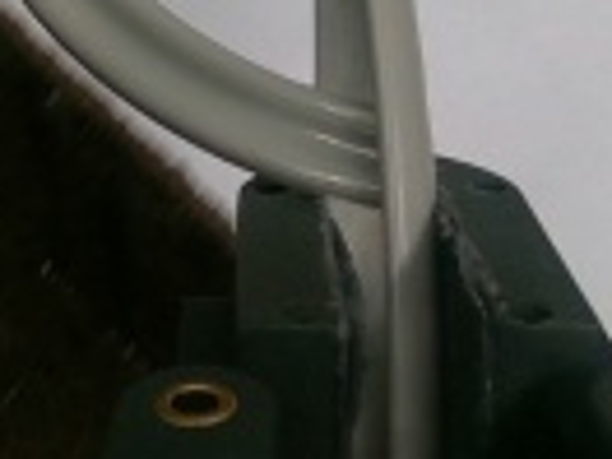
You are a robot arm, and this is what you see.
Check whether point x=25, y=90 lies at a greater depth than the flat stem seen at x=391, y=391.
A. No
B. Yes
B. Yes
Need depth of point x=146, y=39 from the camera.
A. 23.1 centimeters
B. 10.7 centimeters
B. 10.7 centimeters
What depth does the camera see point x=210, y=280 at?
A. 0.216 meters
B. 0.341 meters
A. 0.216 meters
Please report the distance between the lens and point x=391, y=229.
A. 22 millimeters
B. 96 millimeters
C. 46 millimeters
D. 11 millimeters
B. 96 millimeters
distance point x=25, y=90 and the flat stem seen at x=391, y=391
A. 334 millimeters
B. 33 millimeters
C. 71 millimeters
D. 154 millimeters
D. 154 millimeters
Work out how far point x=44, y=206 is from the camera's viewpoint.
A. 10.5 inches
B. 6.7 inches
A. 10.5 inches
